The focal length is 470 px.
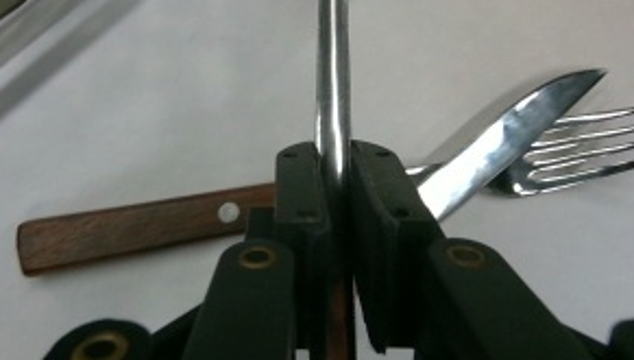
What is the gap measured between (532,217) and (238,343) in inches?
5.46

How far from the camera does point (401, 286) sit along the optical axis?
0.244 feet

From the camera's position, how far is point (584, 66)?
0.575 feet

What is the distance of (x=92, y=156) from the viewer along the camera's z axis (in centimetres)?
14.6

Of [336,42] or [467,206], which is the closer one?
[336,42]

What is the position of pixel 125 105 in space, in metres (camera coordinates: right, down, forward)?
(-0.062, -0.024, 0.149)

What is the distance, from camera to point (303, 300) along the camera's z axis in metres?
0.074

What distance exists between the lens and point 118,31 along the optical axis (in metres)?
0.151

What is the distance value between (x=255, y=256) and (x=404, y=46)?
119mm

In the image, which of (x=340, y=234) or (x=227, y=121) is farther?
(x=227, y=121)

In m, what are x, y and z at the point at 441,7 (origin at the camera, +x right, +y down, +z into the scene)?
(0.045, -0.062, 0.170)

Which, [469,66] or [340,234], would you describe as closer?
[340,234]

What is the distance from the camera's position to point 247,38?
0.158 meters

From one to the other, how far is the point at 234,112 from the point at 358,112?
4.2 centimetres

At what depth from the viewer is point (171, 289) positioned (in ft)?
0.475

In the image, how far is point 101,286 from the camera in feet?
0.464

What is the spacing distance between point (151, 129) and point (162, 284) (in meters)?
0.049
